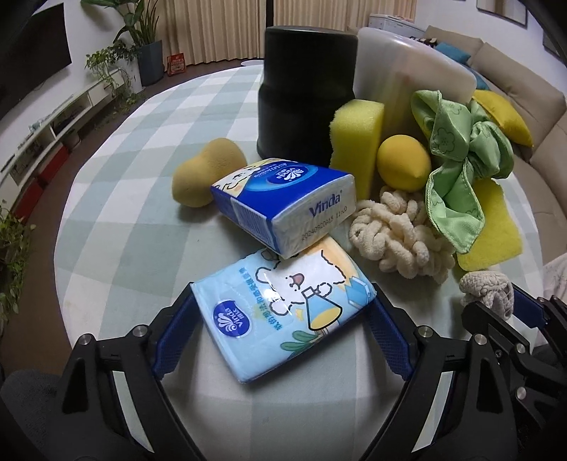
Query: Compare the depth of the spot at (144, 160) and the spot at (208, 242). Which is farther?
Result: spot at (144, 160)
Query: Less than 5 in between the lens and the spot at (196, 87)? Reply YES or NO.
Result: NO
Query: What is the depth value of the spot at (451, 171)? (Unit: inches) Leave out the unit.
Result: 3.6
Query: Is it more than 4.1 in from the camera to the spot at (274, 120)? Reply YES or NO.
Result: YES
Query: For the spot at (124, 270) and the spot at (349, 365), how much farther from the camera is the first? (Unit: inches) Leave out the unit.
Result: 1.1
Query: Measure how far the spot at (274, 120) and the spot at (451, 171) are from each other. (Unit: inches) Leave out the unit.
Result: 4.9
